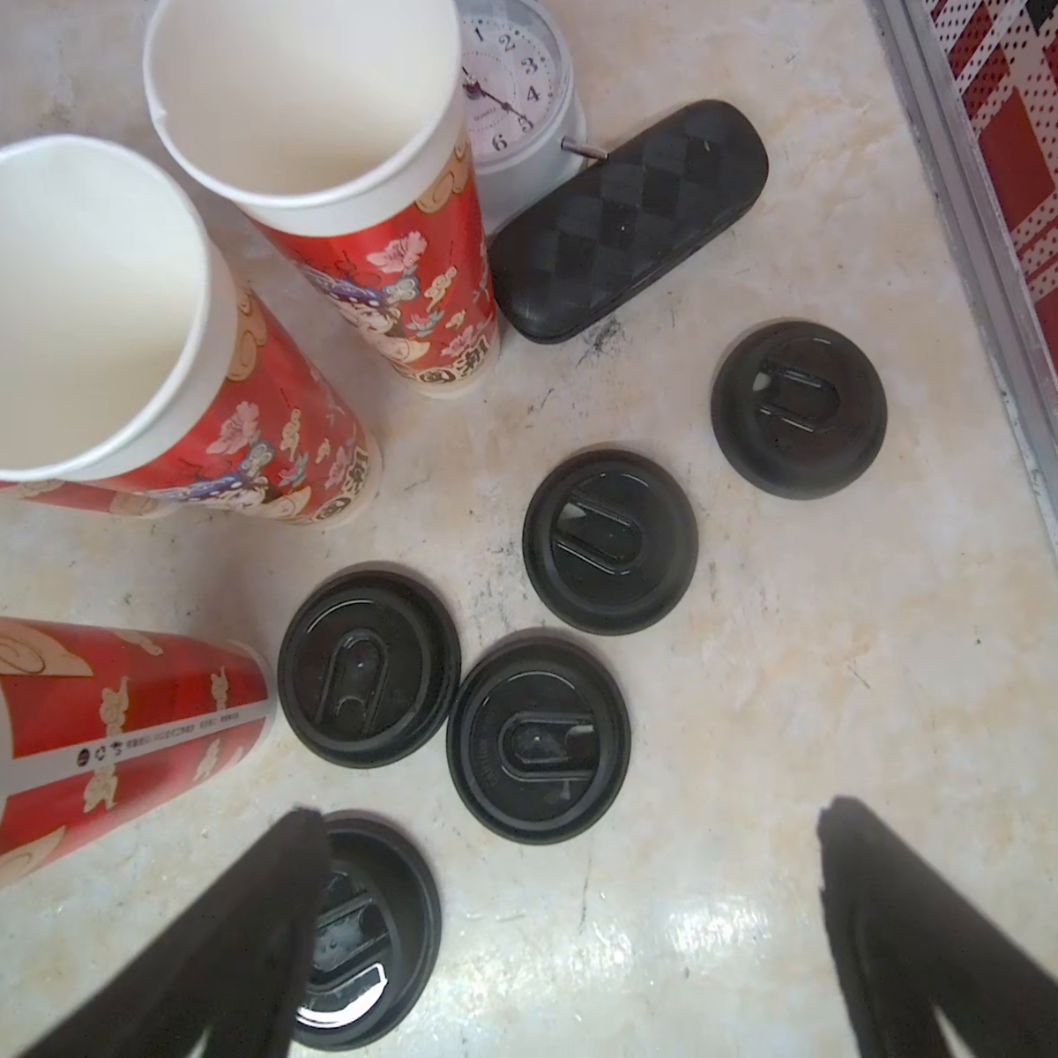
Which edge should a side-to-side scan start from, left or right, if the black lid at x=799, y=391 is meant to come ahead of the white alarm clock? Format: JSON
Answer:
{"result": "right"}
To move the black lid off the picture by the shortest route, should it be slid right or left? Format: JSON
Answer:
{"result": "right"}
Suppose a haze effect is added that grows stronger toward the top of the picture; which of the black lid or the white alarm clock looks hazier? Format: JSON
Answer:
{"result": "the white alarm clock"}
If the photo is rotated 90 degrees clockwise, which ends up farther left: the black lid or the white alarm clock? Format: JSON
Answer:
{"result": "the black lid"}
